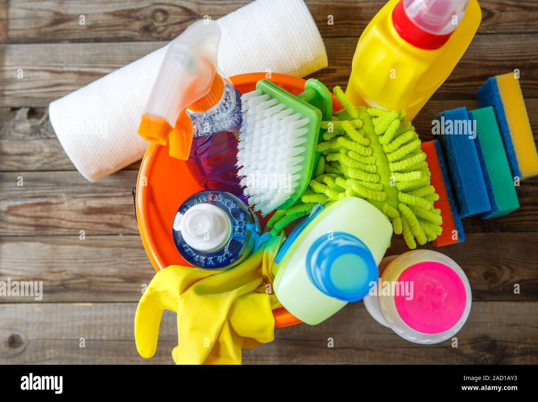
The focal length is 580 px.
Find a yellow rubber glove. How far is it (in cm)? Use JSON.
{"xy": [211, 309], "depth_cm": 63.1}
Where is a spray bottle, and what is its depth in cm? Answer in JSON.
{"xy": [196, 109], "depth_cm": 58.0}
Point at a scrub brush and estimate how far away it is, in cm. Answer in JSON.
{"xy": [280, 142], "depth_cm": 59.8}
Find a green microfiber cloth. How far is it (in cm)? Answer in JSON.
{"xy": [372, 172], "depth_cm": 59.6}
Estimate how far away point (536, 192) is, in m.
0.86
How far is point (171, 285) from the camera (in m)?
0.64
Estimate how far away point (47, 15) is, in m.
0.91
